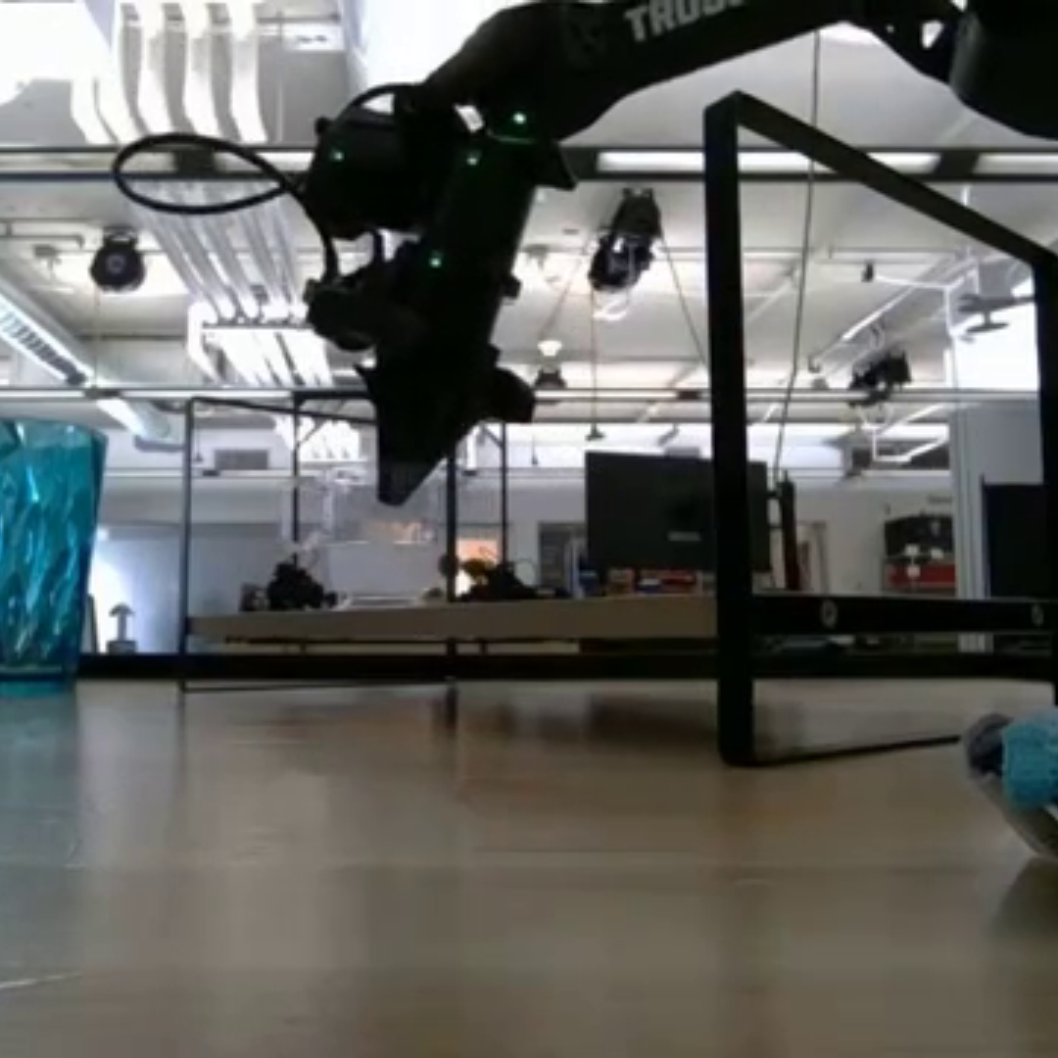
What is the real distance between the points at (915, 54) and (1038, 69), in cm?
8.3
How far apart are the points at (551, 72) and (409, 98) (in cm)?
7.9
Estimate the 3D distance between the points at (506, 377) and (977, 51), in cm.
28.5
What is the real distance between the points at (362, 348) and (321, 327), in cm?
12.8
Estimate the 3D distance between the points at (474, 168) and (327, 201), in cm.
9.7
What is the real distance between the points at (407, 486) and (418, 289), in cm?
11.1
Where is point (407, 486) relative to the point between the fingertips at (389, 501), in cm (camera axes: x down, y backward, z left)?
-0.8, 0.4, -1.0
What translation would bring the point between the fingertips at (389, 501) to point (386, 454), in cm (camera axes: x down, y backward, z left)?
-2.7, 0.9, 0.1
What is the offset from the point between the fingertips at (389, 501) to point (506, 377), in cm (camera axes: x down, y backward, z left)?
-7.7, -3.4, -7.2
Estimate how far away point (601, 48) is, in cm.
51.4
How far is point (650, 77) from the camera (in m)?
0.53
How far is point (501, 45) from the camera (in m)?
0.51
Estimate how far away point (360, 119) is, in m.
0.58
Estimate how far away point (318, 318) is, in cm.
48.3
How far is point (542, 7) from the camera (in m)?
0.52
